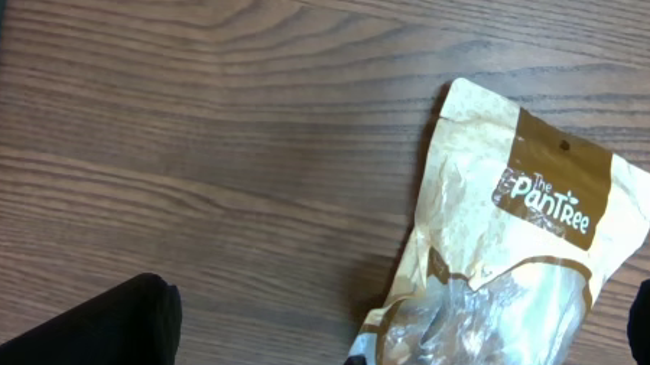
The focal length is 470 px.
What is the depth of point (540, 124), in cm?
28.1
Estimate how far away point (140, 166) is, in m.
0.30
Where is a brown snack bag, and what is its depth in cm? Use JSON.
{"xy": [536, 205], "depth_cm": 26.0}
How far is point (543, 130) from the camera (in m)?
0.28
